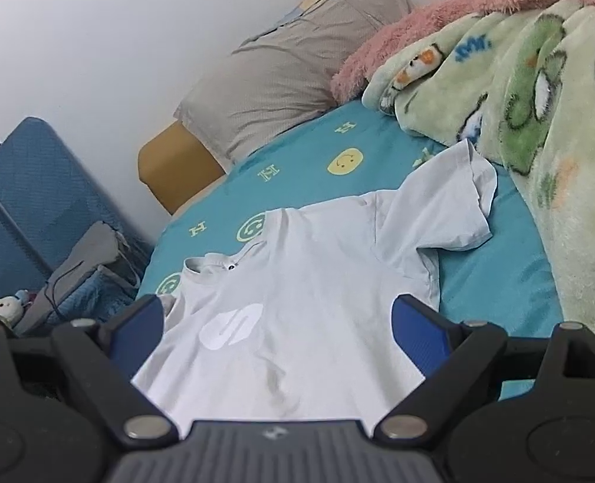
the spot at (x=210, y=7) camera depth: 113.4 cm
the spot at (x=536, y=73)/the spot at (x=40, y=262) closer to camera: the spot at (x=536, y=73)
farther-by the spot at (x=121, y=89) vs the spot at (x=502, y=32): 71.8 cm
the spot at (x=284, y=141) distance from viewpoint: 100.0 cm
